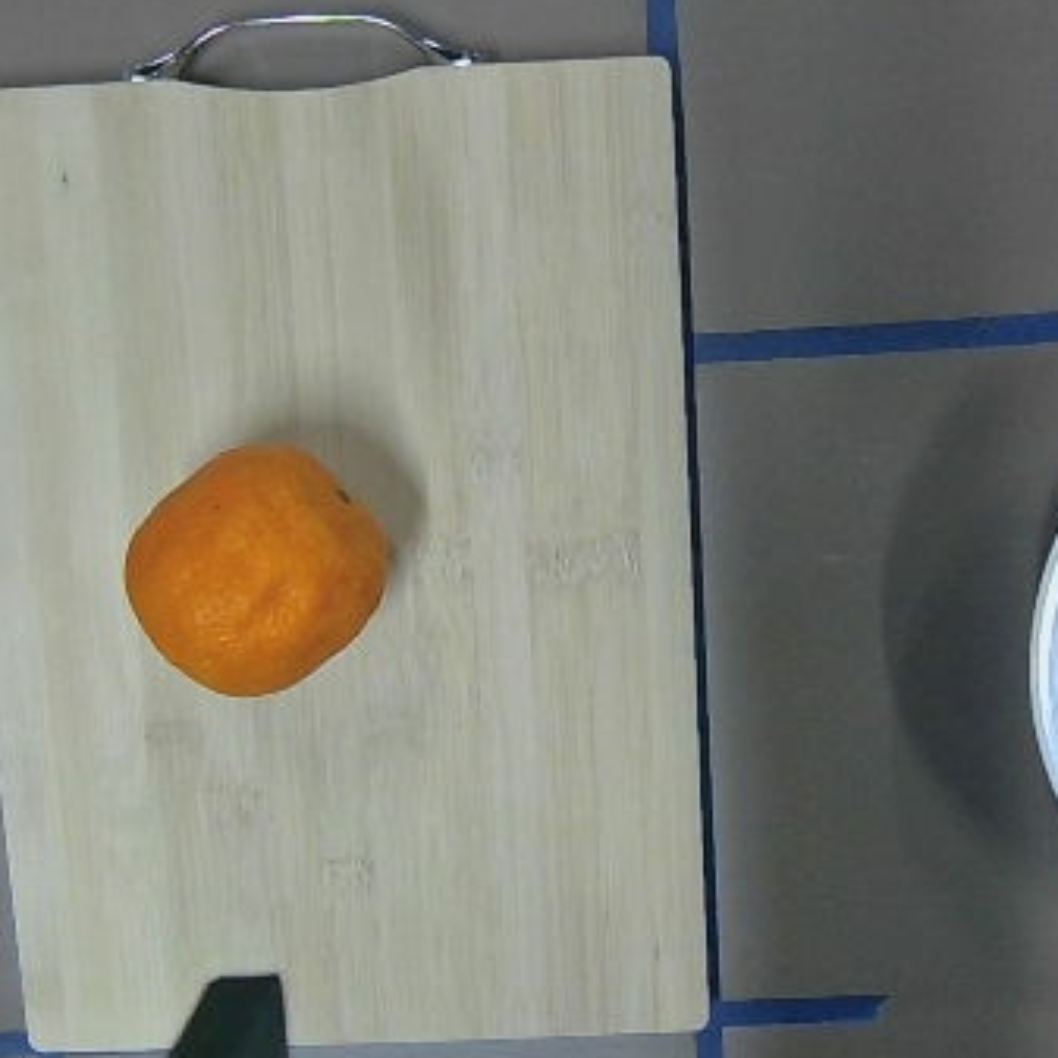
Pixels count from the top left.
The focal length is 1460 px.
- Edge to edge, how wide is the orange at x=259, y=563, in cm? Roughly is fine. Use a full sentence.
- The real-world width of the orange at x=259, y=563 is close to 7 cm.
